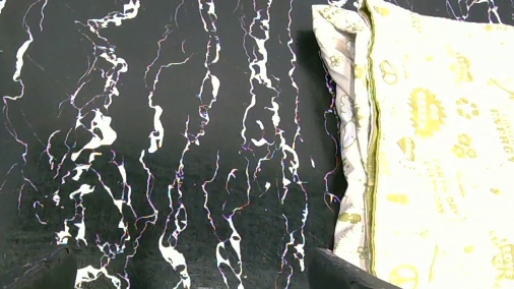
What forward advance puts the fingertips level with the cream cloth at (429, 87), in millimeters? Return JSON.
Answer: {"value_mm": 314}
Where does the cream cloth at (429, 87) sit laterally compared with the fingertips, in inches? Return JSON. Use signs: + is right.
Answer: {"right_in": 10.4}
